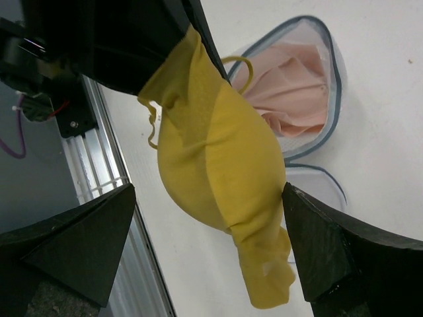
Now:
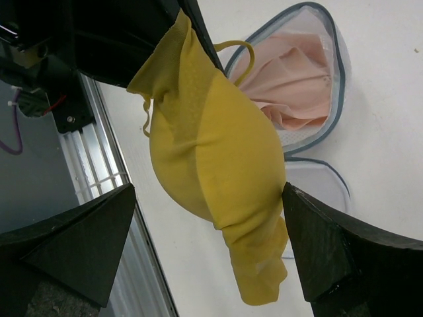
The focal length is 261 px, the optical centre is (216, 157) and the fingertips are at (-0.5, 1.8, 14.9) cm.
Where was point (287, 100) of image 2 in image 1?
[287, 108]
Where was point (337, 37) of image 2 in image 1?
[333, 48]
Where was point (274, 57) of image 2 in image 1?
[273, 67]
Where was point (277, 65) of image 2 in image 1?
[277, 74]
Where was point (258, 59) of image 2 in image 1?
[257, 69]
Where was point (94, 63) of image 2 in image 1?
[109, 73]
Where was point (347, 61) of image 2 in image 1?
[344, 71]
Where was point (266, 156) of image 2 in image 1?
[268, 159]
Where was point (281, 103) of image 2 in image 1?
[280, 111]
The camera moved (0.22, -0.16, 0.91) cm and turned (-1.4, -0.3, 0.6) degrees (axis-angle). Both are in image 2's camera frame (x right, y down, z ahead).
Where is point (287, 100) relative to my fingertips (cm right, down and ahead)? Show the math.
Match in image 1: (287, 108)
Lens distortion: small
Without the rotation = (287, 108) rotated by (1.4, 0.3, -0.6) degrees = (288, 101)
Disparity in x = 288 - 287 = 1 px, too small to triangulate
Depth by eye: about 32.4 cm
Right of the camera = (x - centre x) * depth / focal length = (287 - 216) * 32.4 / 261 = 8.8 cm
Down from the camera = (y - centre y) * depth / focal length = (100 - 157) * 32.4 / 261 = -7.1 cm
From the fingertips = (right, down, depth) - fingertips = (8.8, -7.1, 32.4) - (-0.5, 1.8, 14.9) = (9.3, -8.9, 17.5) cm
Is that point where the fingertips would close? no
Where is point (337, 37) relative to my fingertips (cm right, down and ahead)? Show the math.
Match in image 1: (333, 48)
Lens distortion: small
Without the rotation = (333, 48) rotated by (1.4, 0.3, -0.6) degrees = (335, 39)
Disparity in x = 335 - 337 = -2 px, too small to triangulate
Depth by eye: about 27.3 cm
Right of the camera: about 12.8 cm
Down from the camera: about -12.7 cm
From the fingertips = (right, down, depth) - fingertips = (12.8, -12.7, 27.3) - (-0.5, 1.8, 14.9) = (13.3, -14.5, 12.4) cm
Is that point where the fingertips would close? no
